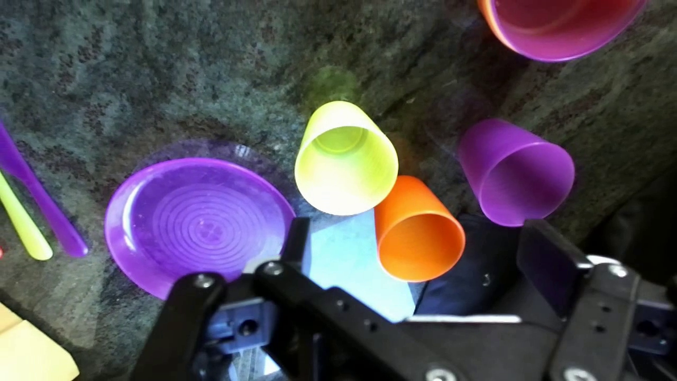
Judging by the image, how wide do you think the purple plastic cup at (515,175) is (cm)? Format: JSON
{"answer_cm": 9.7}
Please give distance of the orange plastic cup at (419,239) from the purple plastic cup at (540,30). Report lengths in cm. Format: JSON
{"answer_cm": 20.6}
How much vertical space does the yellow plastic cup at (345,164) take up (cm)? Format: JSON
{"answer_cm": 8.3}
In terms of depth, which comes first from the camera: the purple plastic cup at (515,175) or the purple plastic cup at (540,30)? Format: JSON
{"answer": "purple plastic cup at (540,30)"}
